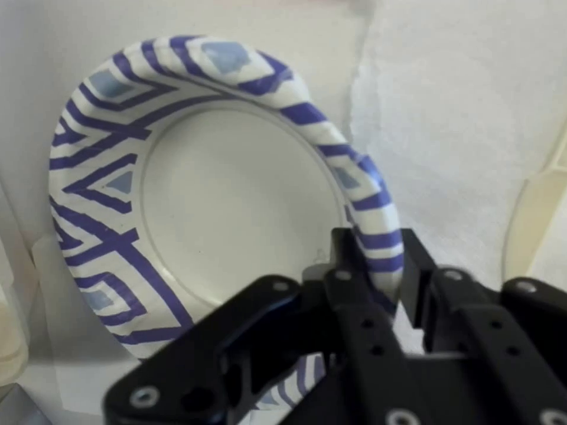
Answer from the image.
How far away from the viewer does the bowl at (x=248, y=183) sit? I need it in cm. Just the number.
19.1
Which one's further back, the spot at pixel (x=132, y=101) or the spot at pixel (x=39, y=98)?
spot at pixel (x=39, y=98)
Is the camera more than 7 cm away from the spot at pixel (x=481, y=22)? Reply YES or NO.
YES
